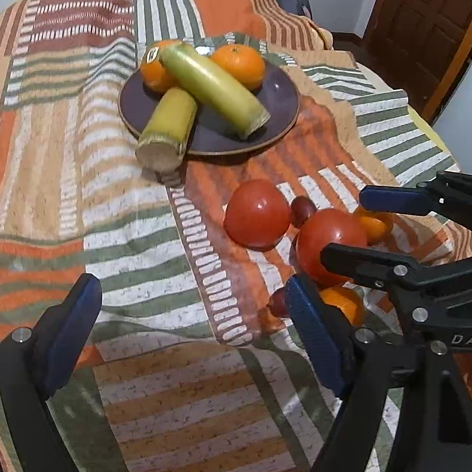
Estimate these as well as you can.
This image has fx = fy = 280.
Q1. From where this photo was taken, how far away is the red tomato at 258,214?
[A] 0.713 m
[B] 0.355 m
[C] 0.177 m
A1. C

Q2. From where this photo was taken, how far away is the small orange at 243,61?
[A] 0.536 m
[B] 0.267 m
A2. B

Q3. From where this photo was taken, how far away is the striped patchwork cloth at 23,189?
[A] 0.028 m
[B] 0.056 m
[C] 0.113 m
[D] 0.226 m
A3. D

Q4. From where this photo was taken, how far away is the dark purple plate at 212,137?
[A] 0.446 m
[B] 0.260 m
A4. B

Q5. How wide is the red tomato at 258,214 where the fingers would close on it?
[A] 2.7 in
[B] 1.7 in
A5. B

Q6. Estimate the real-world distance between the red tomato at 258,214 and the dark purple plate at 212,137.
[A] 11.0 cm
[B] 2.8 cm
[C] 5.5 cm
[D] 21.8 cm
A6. A

